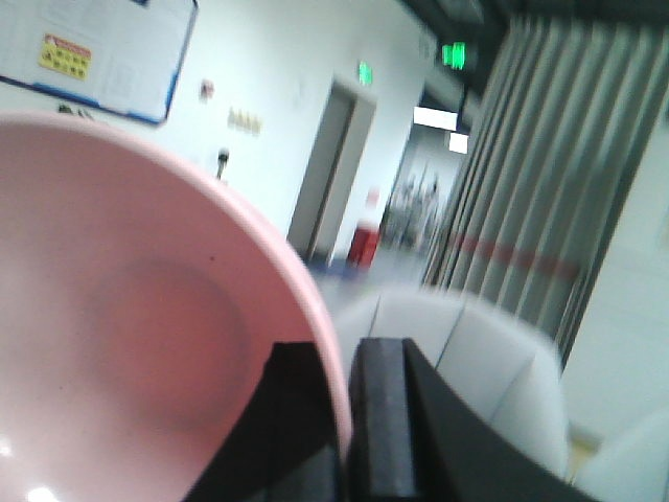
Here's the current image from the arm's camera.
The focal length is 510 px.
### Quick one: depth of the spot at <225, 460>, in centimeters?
About 7.5 cm.

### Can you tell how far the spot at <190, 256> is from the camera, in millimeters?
About 149 mm.

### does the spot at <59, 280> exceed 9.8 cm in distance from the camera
Yes.

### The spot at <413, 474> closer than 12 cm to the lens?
Yes.

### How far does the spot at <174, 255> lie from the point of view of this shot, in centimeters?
About 15.0 cm.

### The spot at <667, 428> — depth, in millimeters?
About 764 mm.

